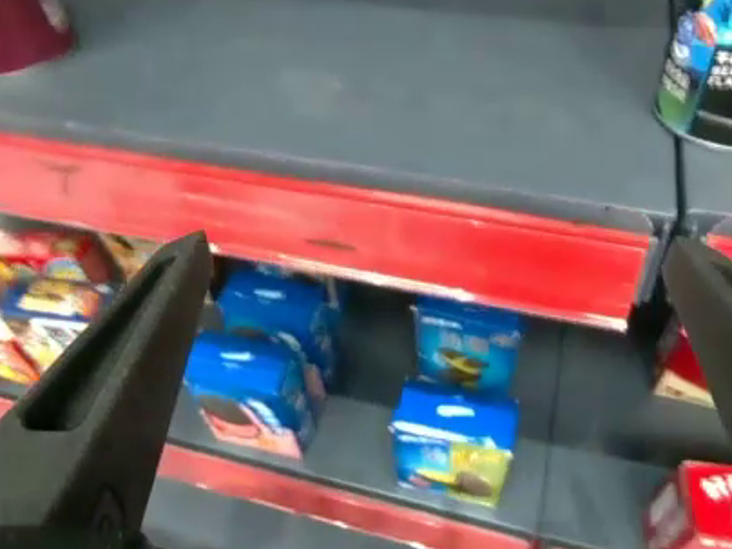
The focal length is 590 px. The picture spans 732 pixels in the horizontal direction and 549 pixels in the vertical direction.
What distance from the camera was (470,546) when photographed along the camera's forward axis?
1.929 feet

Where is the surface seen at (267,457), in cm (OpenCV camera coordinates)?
(-10.0, 18.7, 61.2)

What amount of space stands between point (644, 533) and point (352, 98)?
492 mm

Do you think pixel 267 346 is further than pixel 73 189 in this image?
Yes

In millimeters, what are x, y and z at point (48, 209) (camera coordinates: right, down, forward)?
(-160, -33, 307)

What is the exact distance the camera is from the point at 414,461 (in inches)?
20.63

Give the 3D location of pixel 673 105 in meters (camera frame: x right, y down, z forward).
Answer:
(0.130, -0.071, 0.242)

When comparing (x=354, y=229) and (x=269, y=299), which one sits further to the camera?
(x=269, y=299)

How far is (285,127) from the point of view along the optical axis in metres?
0.28

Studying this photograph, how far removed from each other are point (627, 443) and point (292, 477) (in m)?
0.34

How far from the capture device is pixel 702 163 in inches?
9.18

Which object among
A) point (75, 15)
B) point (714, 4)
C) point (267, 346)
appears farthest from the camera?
point (267, 346)

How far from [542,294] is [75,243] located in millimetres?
618

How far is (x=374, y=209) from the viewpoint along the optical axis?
246 millimetres

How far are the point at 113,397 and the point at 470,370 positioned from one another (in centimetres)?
53.8

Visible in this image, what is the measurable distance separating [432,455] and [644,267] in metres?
0.33

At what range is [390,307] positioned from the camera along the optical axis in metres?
0.71

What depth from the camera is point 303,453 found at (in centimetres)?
60.9

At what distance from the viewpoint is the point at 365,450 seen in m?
0.61

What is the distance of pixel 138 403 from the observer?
0.292ft

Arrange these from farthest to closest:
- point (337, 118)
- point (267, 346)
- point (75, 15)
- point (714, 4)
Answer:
point (267, 346), point (75, 15), point (337, 118), point (714, 4)

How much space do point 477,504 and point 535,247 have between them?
1.356 feet

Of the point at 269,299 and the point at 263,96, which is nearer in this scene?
the point at 263,96
